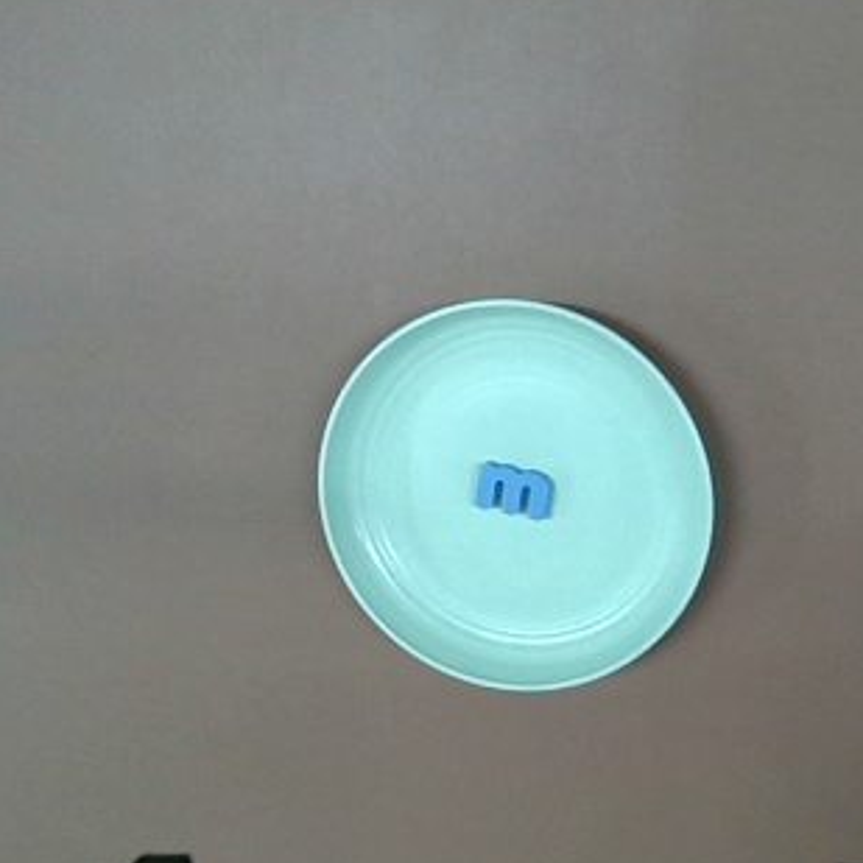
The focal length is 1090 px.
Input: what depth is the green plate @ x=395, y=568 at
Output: 57.2 cm
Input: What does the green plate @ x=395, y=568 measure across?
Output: 20.0 cm
